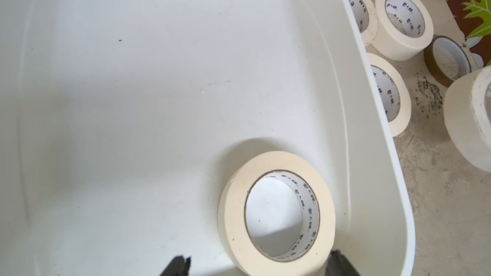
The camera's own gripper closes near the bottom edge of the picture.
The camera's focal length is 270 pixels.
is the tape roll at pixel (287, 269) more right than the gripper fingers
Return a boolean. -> true
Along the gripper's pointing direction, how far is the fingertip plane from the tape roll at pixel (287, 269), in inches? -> 3.8 inches
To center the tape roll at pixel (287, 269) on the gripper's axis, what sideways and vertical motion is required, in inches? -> 0.9 inches to the right, 5.3 inches down
